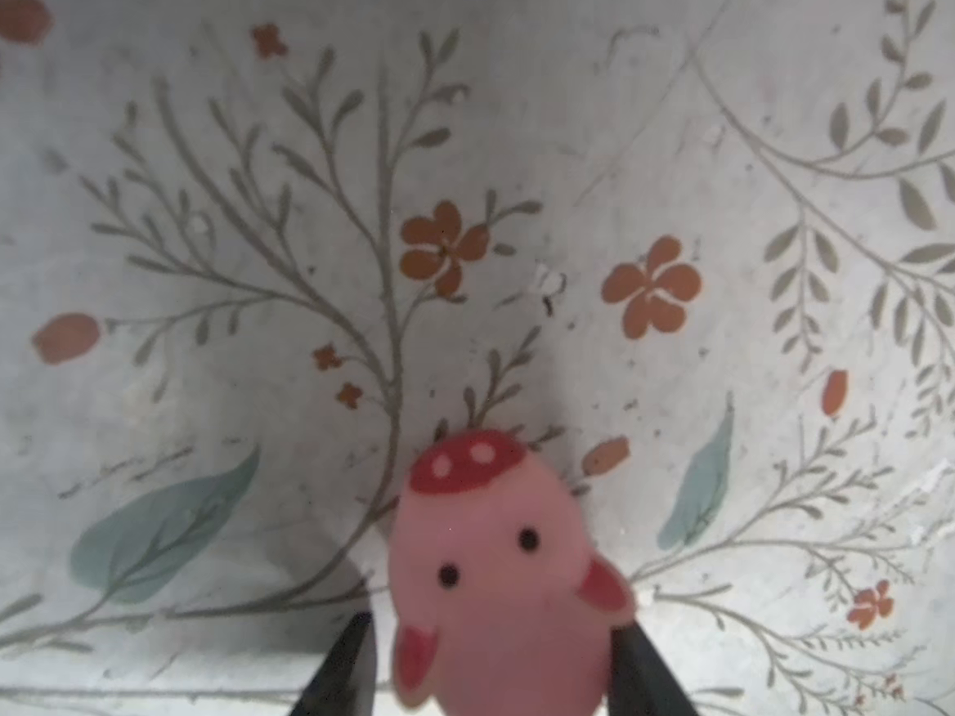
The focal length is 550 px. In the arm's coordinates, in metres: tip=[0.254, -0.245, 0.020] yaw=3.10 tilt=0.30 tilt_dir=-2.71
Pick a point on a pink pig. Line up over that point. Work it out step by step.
Pink pig: pixel (508, 594)
Spot straight below the gripper: (485, 650)
Gap right in the picture ≈ 0.001 m
Gap up in the picture ≈ 0.020 m
Picture right, in the arm's axes = (cos(yaw), sin(yaw)) = (cos(3.10), sin(3.10)) = (-0.999, 0.042)
Picture up, in the arm's axes = (-sin(yaw), cos(yaw)) = (-0.042, -0.999)
Move = gap right * picture right + gap up * picture up = 0.001 * (-0.999, 0.042) + 0.020 * (-0.042, -0.999) = (-0.002, -0.020) m
New position = tip + move = (0.254, -0.245) + (-0.002, -0.020) = (0.252, -0.265) m
Length of the move = sqrt((-0.002)^2 + (-0.020)^2) = 0.02010 m
Lined up before moving (within 0.02 m)? 0.02010 >= 0.02, so no
